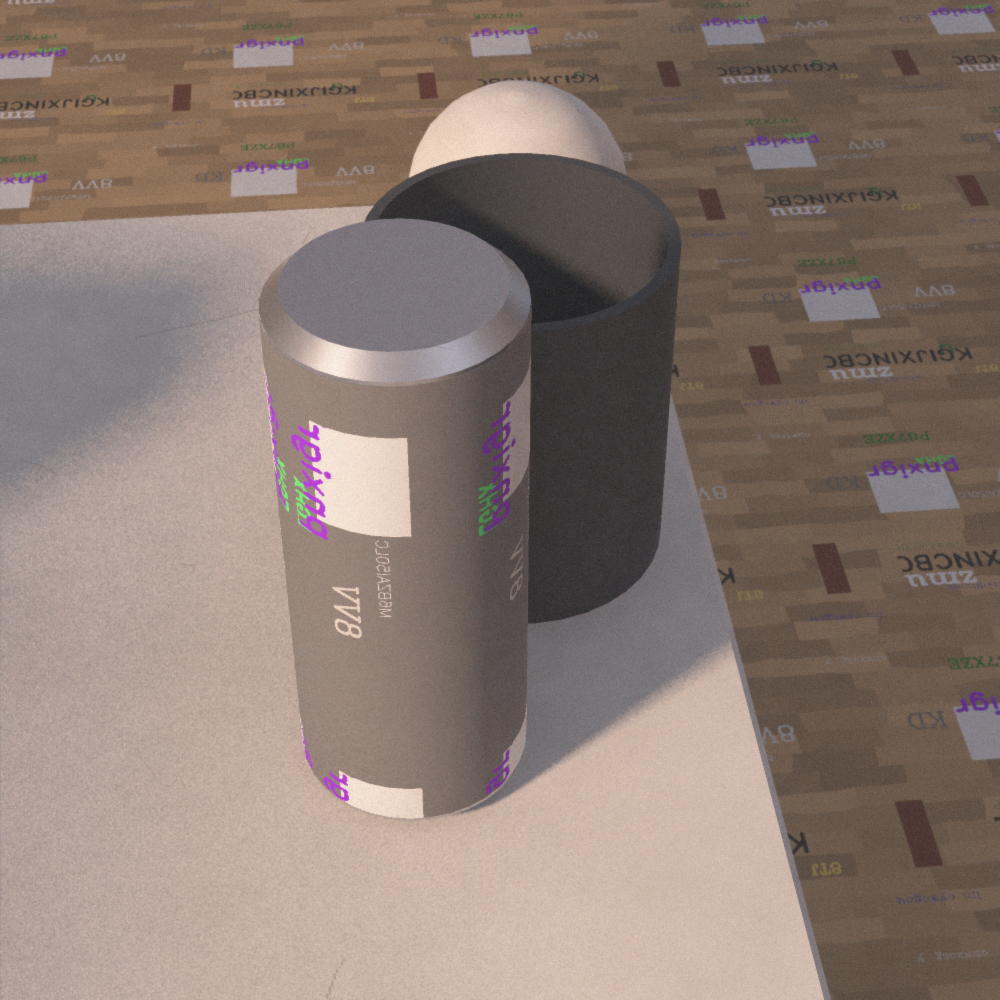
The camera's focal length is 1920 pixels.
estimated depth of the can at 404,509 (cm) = 37.4
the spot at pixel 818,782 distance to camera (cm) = 143.4
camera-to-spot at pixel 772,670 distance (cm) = 152.1
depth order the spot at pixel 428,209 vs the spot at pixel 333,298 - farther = spot at pixel 428,209
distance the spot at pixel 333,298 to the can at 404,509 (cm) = 4.3
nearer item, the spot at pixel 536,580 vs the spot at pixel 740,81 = spot at pixel 536,580
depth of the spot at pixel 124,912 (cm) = 42.2
